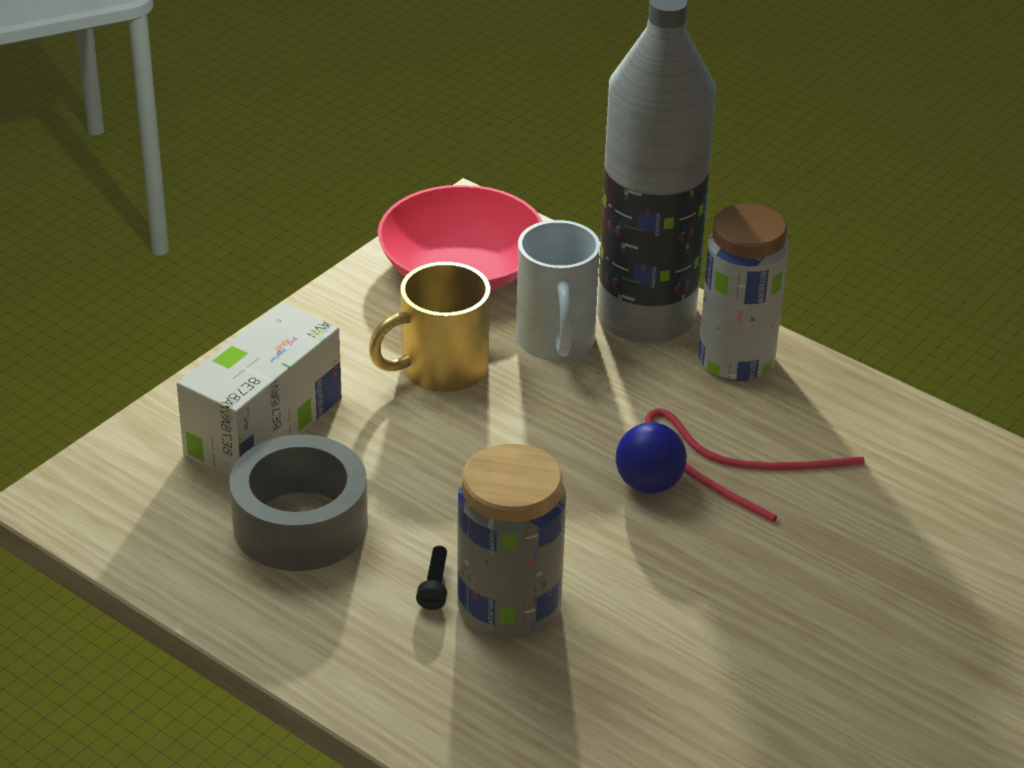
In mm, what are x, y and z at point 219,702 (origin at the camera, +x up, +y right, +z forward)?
(-405, -372, 2887)

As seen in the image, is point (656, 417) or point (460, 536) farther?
point (656, 417)

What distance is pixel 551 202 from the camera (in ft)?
12.371

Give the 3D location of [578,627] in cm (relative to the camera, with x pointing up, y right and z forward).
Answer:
(-18.2, 5.0, 170.1)

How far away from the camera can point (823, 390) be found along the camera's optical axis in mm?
1925

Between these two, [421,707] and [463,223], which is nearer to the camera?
[421,707]

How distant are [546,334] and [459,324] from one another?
96 mm

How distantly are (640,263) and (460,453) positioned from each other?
0.229 metres

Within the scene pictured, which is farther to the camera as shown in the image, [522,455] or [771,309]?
[771,309]

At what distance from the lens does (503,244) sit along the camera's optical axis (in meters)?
2.066

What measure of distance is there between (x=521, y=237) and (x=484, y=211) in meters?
0.167

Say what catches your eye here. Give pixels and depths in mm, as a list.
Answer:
- jar (743, 292): 1866 mm
- ball (651, 458): 1782 mm

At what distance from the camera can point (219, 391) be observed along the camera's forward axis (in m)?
1.789

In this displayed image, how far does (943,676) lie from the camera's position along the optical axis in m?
1.669

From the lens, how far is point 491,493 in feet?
5.305

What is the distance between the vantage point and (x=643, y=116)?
1.830 m

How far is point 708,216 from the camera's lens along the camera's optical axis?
12.296 feet

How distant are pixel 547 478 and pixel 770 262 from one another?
13.16 inches
